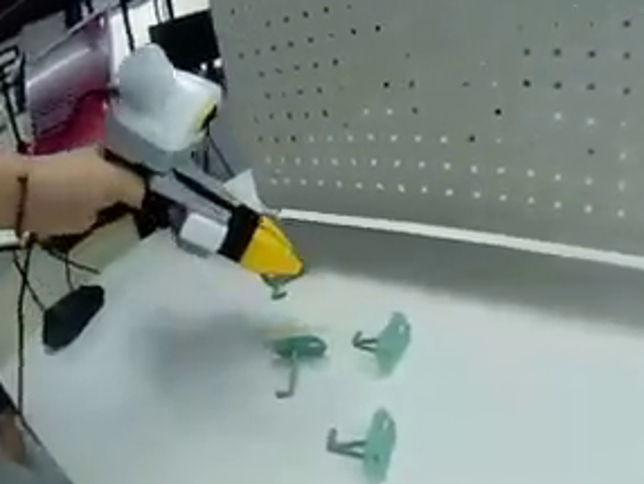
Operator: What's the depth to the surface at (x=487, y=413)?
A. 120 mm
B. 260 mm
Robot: B. 260 mm
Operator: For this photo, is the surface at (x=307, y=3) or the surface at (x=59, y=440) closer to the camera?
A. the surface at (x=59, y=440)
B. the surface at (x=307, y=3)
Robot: A. the surface at (x=59, y=440)
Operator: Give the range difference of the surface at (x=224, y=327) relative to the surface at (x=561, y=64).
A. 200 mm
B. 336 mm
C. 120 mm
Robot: C. 120 mm
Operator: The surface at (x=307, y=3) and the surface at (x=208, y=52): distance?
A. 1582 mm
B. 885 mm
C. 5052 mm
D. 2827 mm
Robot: D. 2827 mm
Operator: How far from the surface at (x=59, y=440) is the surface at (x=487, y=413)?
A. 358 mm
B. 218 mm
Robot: A. 358 mm
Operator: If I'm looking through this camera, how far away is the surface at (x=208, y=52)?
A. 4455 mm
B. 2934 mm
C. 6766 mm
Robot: B. 2934 mm
